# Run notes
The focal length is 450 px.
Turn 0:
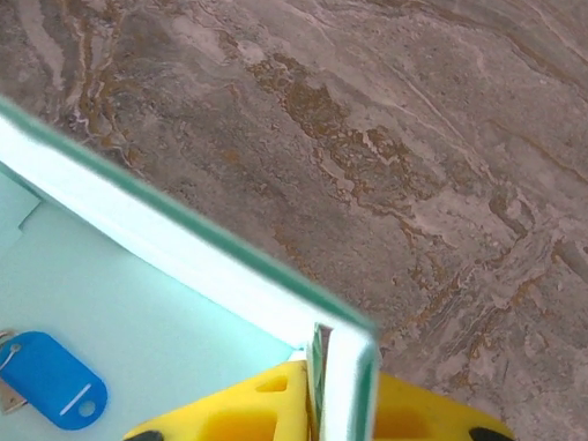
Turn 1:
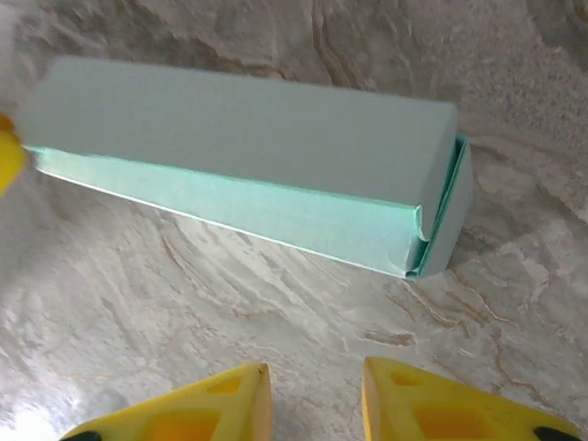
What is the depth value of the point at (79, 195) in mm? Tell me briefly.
About 304mm from the camera.

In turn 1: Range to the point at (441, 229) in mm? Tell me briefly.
Roughly 132mm.

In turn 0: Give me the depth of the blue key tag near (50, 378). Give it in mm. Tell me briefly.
191mm or so.

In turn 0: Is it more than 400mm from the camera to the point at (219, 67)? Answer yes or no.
No

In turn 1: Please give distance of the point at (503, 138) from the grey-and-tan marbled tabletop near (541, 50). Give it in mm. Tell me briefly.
Straight line: 44mm.

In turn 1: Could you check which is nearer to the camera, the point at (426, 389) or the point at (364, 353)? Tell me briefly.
The nearer one is the point at (426, 389).

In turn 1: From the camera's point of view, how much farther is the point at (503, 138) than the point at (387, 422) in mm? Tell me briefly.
I'd say 139mm.

